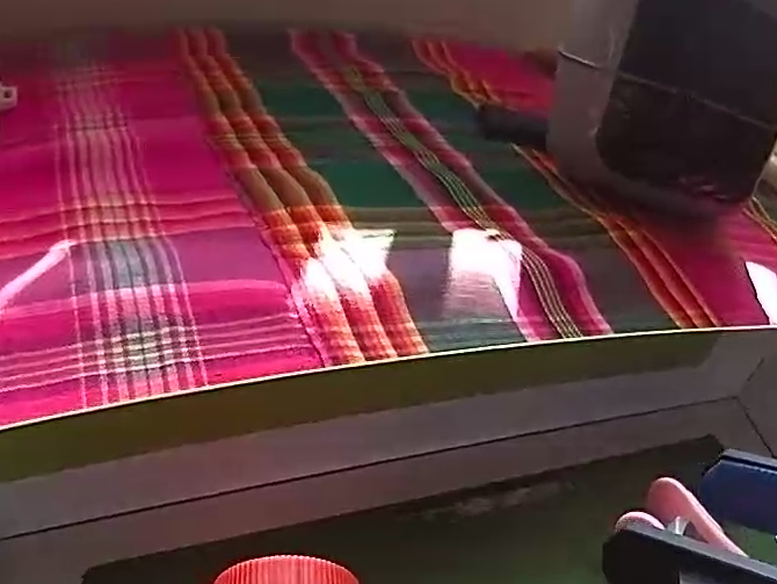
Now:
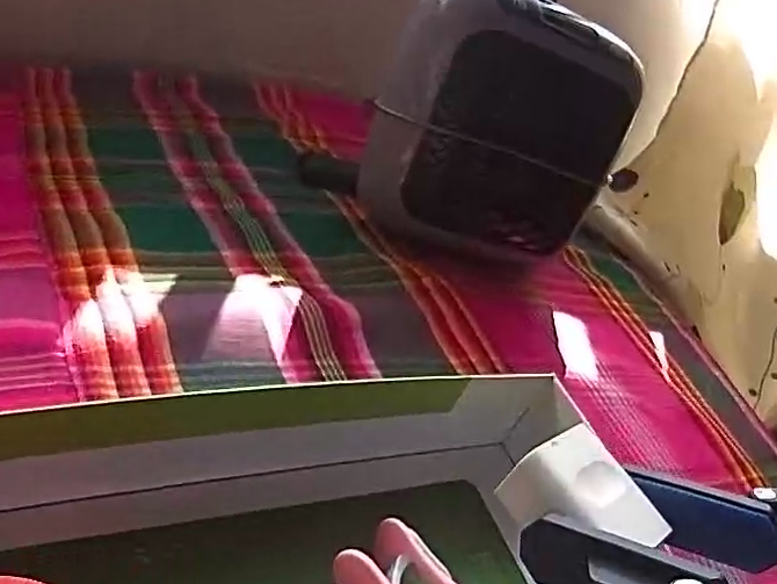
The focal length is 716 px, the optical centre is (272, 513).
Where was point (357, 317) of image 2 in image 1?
[580, 271]
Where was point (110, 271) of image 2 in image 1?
[325, 228]
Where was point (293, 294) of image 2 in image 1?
[514, 248]
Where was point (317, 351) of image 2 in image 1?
[548, 307]
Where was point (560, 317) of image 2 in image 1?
[753, 268]
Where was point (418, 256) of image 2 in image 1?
[614, 207]
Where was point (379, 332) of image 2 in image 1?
[602, 287]
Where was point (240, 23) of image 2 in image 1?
out of view
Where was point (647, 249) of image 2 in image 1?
out of view
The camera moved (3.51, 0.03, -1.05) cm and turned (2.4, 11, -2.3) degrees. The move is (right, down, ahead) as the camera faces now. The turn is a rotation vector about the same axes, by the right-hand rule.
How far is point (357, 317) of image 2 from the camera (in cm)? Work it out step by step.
Same point in image 1: (580, 271)
Lens distortion: too large to triangulate
Depth ≈ 26.1 cm
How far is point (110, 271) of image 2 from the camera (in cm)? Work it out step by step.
Same point in image 1: (325, 228)
Lens distortion: too large to triangulate
Depth ≈ 24.3 cm
